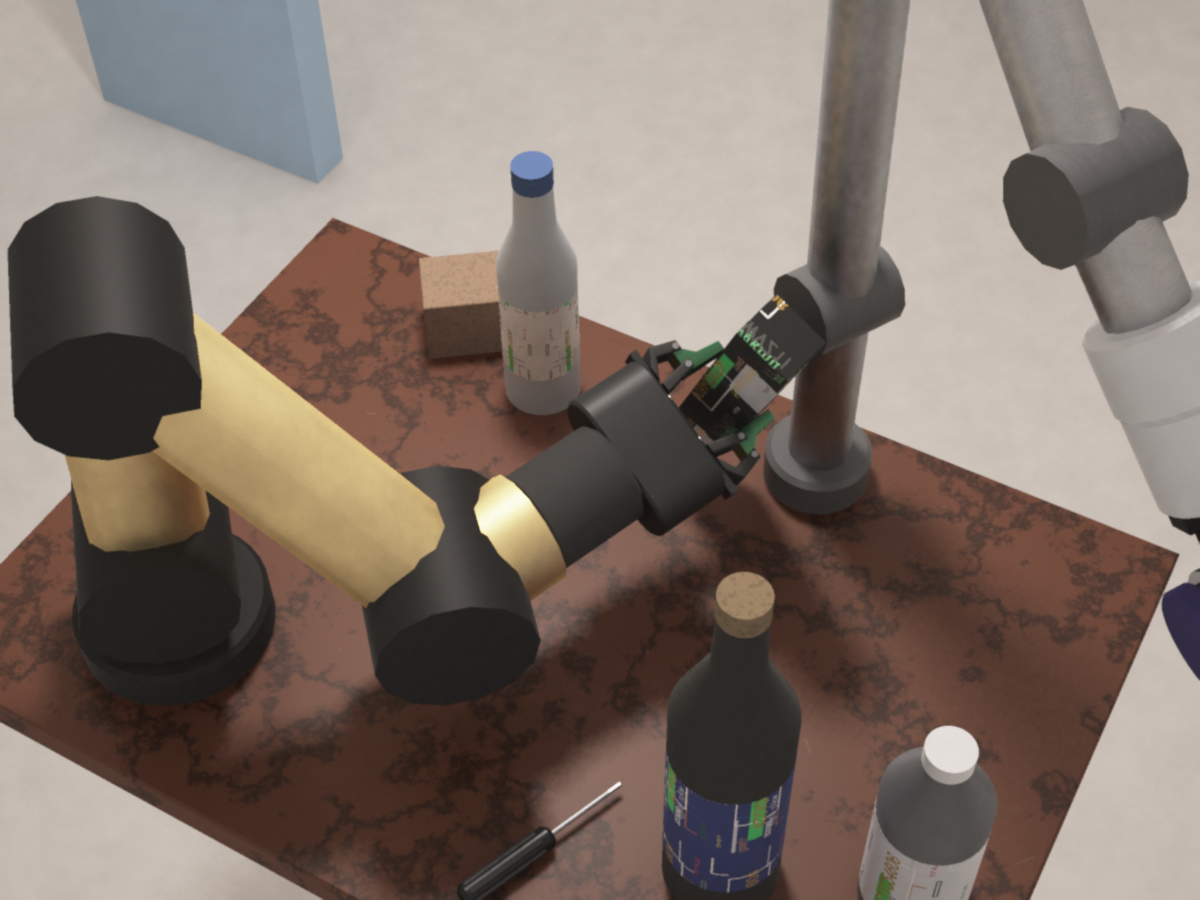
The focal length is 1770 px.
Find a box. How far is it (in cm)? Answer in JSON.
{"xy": [751, 371], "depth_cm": 113.9}
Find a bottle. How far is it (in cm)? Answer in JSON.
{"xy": [929, 822], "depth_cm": 100.4}
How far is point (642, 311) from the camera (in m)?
2.761
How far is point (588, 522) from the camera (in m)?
1.135
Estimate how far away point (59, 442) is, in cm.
101.6
